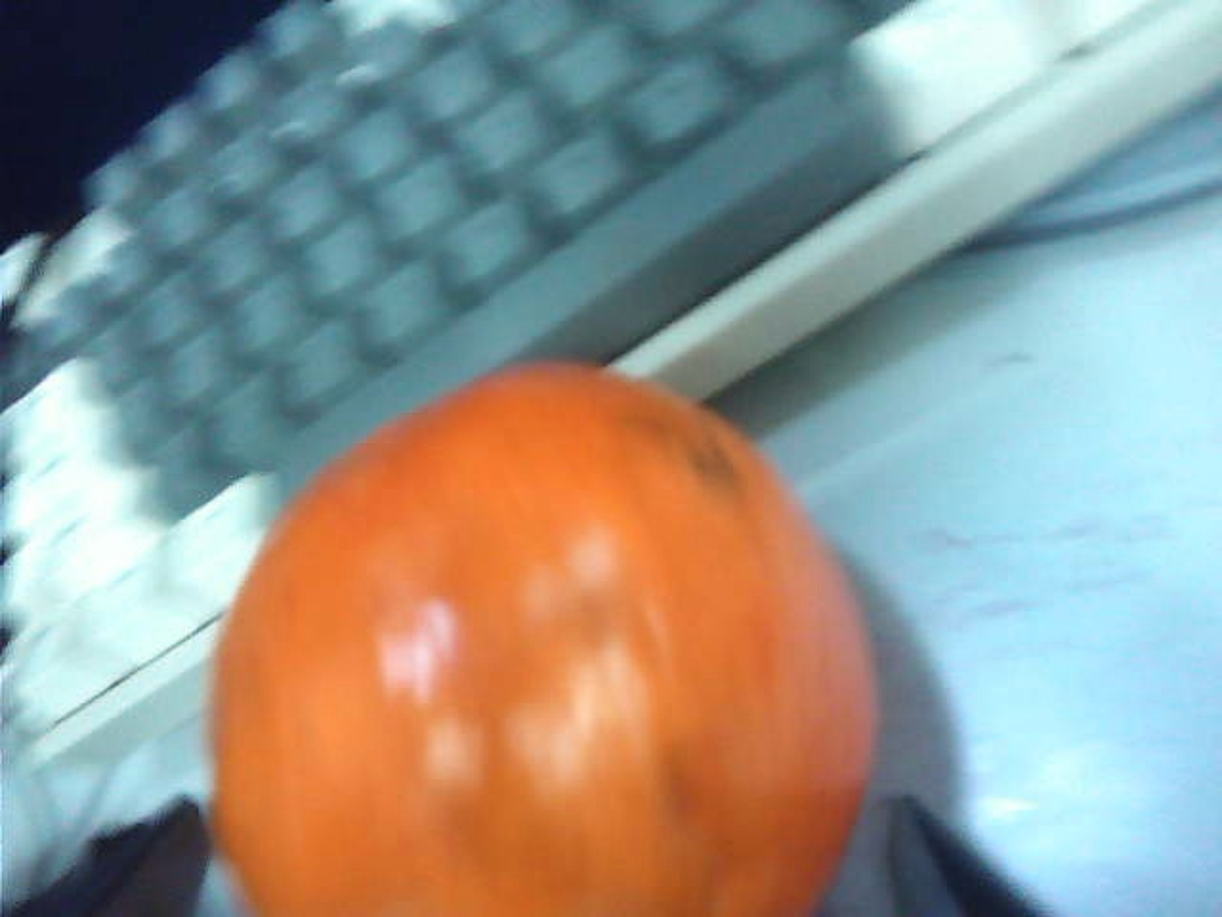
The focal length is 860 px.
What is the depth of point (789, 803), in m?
0.08
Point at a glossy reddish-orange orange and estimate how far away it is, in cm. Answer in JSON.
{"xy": [545, 648], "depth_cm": 7.7}
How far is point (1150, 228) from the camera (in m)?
0.13
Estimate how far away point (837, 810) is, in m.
0.09
